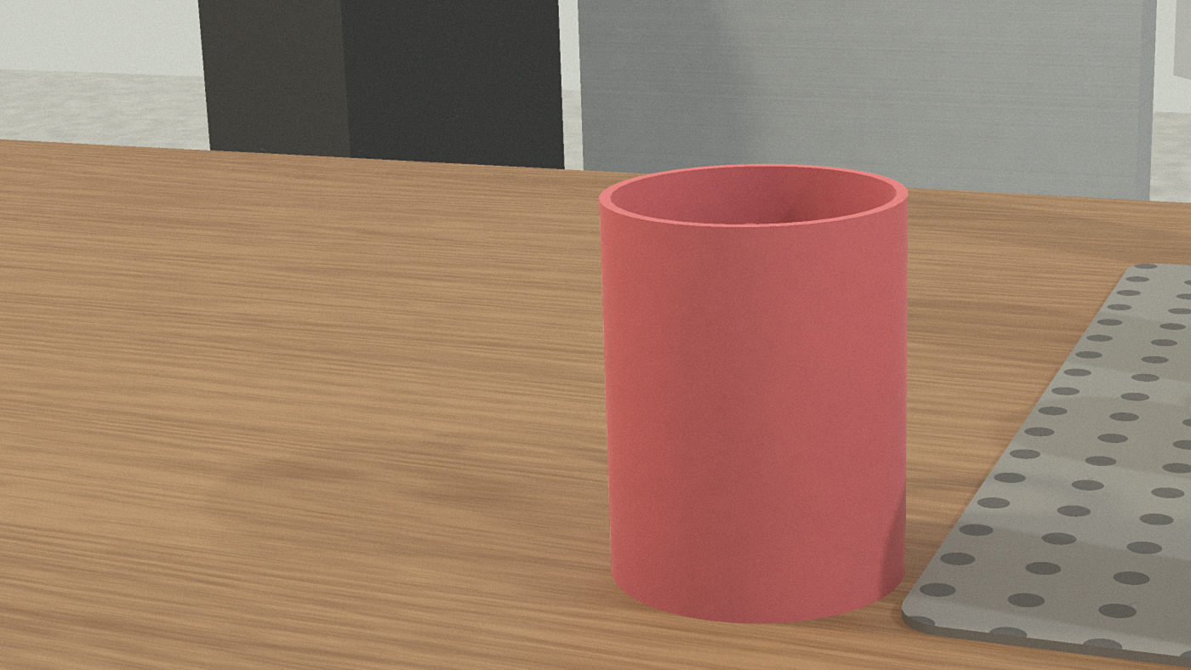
Which one is farther, camera-wise: the mug located at [755, 389] or point [1185, 31]?
=> point [1185, 31]
What's nearer the camera in this picture, point [834, 292] or point [62, 92]?
=> point [834, 292]
For this image, determine the depth of point [698, 345].
=> 55 centimetres
How far back from the lens is point [1009, 561]?
=> 59 centimetres
At what distance from the camera does point [749, 543] appear?
=> 56 centimetres
Work out how far point [606, 607] is from the camera's viewpoint.
=> 58 centimetres
What's the spatial distance between the mug located at [755, 389] and point [606, 607]?
=> 8 centimetres
